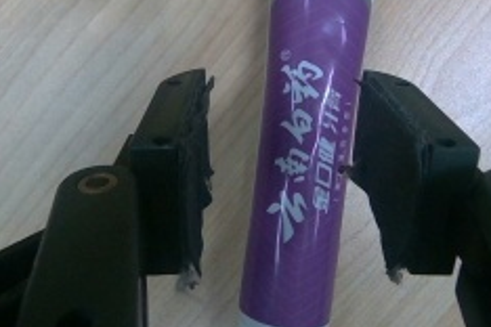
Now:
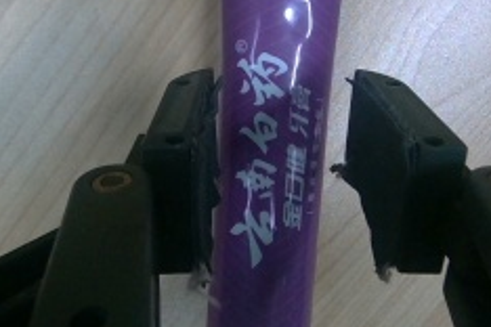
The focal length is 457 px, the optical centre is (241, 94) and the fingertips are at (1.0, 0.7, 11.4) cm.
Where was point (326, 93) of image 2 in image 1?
[353, 98]
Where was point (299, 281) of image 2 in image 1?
[324, 259]
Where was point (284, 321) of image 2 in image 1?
[311, 292]
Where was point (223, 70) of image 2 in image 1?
[268, 74]
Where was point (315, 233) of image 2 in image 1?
[340, 220]
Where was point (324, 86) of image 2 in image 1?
[352, 92]
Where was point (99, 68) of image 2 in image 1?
[161, 73]
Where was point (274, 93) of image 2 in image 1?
[310, 94]
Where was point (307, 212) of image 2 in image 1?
[334, 199]
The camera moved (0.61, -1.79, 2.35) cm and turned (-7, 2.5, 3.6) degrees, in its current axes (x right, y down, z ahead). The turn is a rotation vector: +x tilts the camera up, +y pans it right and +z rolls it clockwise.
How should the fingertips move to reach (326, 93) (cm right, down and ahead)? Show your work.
Same point in image 1: (353, 98)
Lens distortion: small
With the camera's turn undone = (353, 98) rotated by (7, -2.5, -3.6) degrees = (331, 36)
Shift in y = 36 - 93 = -57 px
Pixels from centre = 36 - 94 = -58 px
Depth = (focal length * move down - pixels from centre * move ahead) / shift = (457 * (-1.79) - (-58) * 2.35) / (-57) = (-818.03 - (-136.3)) / (-57) = -681.73 / (-57) = 12.0 cm
Right of the camera = (x - centre x) * depth / focal length = (326 - 241) * 12.0 / 457 = 2.2 cm
Down from the camera = (y - centre y) * depth / focal length = (93 - 94) * 12.0 / 457 = 0.0 cm
Offset = (right, down, depth) - fingertips = (2.2, 0.0, 12.0) - (1.0, 0.7, 11.4) = (1.2, -0.7, 0.6) cm
Would closing now pinch that exact spot? maybe
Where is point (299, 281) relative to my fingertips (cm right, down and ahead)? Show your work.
Same point in image 1: (324, 259)
Lens distortion: small
With the camera's turn undone = (324, 259) rotated by (7, -2.5, -3.6) degrees = (309, 193)
Shift in y = 193 - 281 = -88 px
Pixels from centre = 193 - 94 = 99 px
Depth = (focal length * move down - pixels from centre * move ahead) / shift = (457 * (-1.79) - 99 * 2.35) / (-88) = (-818.03 - 232.65) / (-88) = -1050.68 / (-88) = 11.9 cm
Right of the camera = (x - centre x) * depth / focal length = (299 - 241) * 11.9 / 457 = 1.5 cm
Down from the camera = (y - centre y) * depth / focal length = (281 - 94) * 11.9 / 457 = 4.9 cm
Offset = (right, down, depth) - fingertips = (1.5, 4.9, 11.9) - (1.0, 0.7, 11.4) = (0.5, 4.2, 0.5) cm
Would closing now pinch that exact spot? no
